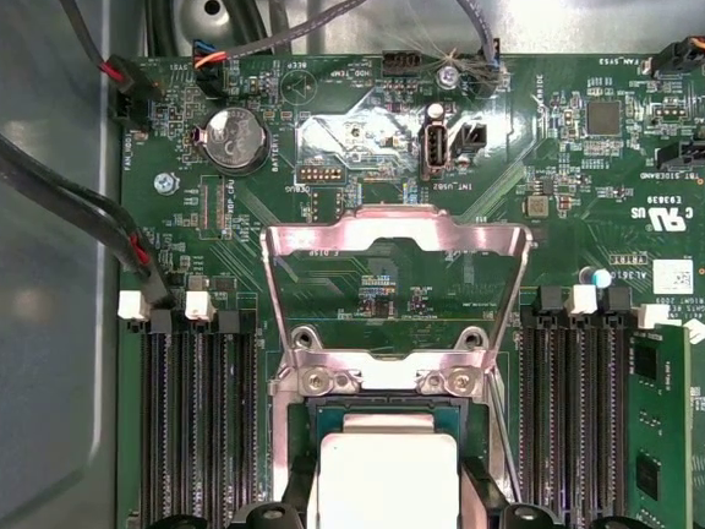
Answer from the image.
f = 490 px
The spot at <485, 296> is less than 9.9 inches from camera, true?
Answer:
yes
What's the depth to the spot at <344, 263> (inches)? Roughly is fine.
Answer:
6 inches
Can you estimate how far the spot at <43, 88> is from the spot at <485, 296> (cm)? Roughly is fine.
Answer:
14 centimetres
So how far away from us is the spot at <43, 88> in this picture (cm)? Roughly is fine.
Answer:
13 centimetres
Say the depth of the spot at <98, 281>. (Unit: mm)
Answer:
158 millimetres
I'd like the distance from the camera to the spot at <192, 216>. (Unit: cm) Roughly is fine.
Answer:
16 centimetres
